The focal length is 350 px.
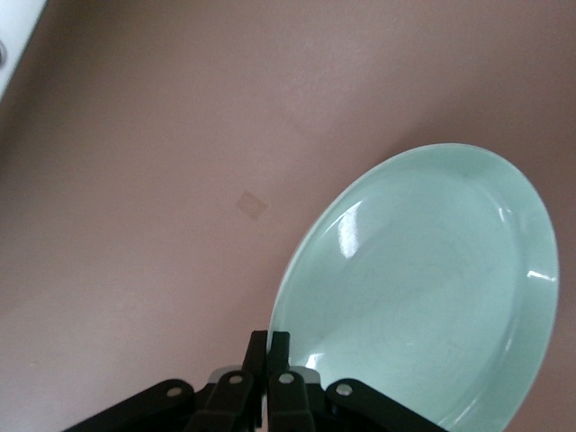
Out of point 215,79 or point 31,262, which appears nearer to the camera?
point 215,79

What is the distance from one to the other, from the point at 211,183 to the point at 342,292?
24.8 cm

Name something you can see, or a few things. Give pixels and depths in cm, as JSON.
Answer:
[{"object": "brown table", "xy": [135, 180], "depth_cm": 38.1}]

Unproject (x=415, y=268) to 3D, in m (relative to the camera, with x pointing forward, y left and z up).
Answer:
(0.170, -0.061, -0.024)

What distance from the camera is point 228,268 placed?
1.289ft

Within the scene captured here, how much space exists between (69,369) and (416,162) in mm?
485

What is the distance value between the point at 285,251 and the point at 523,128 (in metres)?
0.253

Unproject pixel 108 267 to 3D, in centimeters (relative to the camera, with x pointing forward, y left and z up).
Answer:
(40.2, 21.2, -5.6)

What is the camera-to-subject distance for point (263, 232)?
379mm

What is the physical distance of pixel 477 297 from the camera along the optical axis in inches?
7.43

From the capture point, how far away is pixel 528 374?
0.625 feet

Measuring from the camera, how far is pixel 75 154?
1.219 ft

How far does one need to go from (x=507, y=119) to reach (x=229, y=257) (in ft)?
0.998

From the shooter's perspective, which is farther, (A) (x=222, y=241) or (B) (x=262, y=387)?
(A) (x=222, y=241)

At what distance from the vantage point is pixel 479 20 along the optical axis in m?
0.286

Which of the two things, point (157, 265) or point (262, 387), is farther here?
point (157, 265)

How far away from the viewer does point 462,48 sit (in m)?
0.295

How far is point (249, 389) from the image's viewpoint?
0.113 m
